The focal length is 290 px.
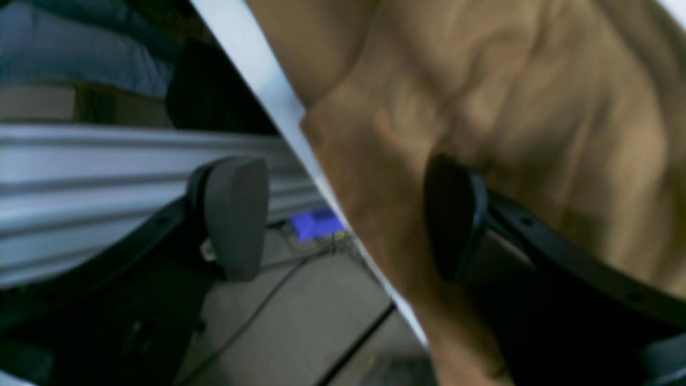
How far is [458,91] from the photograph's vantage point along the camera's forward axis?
0.471ft

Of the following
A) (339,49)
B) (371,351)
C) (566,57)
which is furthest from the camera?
(371,351)

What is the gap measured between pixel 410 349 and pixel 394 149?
1035 mm

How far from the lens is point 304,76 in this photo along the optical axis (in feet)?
0.619

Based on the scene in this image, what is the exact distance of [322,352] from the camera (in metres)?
1.261

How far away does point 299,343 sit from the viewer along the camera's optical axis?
1.333 m

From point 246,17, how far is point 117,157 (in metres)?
0.135

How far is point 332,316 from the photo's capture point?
121.0 cm

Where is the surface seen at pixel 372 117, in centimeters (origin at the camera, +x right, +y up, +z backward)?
(1.6, 4.2, -16.2)

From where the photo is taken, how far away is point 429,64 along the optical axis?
0.146m

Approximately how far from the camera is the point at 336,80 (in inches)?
7.06

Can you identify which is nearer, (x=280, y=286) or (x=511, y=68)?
(x=511, y=68)

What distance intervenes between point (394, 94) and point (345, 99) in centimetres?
2.8

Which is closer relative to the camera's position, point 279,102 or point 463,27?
point 463,27

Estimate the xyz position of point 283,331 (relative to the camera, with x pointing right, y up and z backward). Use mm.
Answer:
(-282, -651, -1384)

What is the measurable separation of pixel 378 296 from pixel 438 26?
3.418ft

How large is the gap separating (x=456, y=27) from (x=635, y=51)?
0.238 ft

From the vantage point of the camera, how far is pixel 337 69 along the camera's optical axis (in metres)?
0.178

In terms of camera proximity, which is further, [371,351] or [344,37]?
[371,351]

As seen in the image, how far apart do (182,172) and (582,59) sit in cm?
24.7

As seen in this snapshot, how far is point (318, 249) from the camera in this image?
3.987ft

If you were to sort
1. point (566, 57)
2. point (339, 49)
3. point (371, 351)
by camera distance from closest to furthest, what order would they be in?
point (566, 57) < point (339, 49) < point (371, 351)

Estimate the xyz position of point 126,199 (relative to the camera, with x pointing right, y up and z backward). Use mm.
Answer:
(-141, -4, -190)
